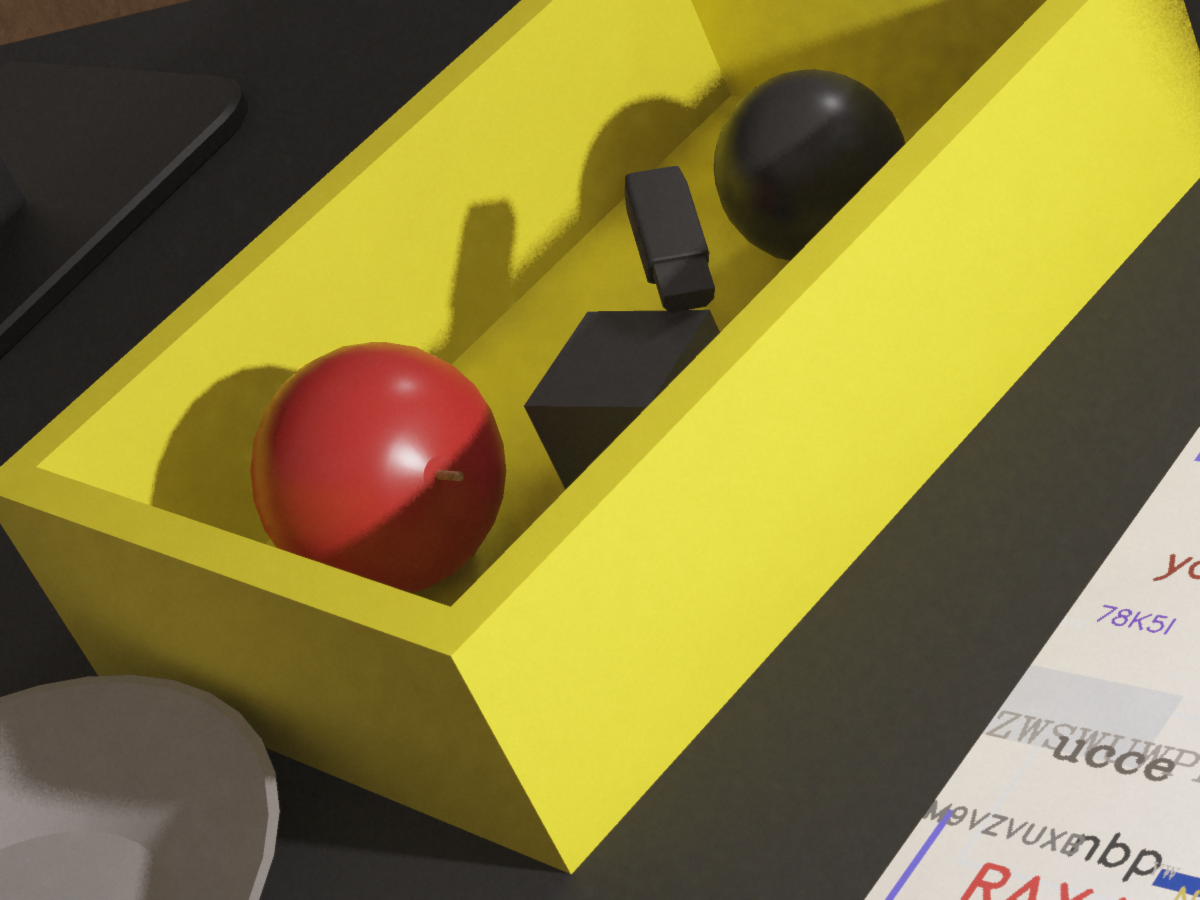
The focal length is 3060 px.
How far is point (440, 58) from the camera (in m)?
1.112
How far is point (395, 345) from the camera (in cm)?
84.0
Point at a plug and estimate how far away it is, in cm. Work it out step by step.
Pixel: (669, 237)
Endpoints: (637, 248), (701, 229)
Span in the image = √((701 − 637)² + (248 − 229)²) = 67 px
Real span ≈ 1.9 cm
Depth = focal length × real span / span in the image = 3060 × 1.9 / 67 = 86.8 cm
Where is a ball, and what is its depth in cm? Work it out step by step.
Pixel: (800, 155)
Endpoints: (728, 218), (861, 83)
Span in the image = √((861 − 728)² + (218 − 83)²) = 190 px
Real span ≈ 5.5 cm
Depth = focal length × real span / span in the image = 3060 × 5.5 / 190 = 88.6 cm
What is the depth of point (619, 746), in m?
0.752
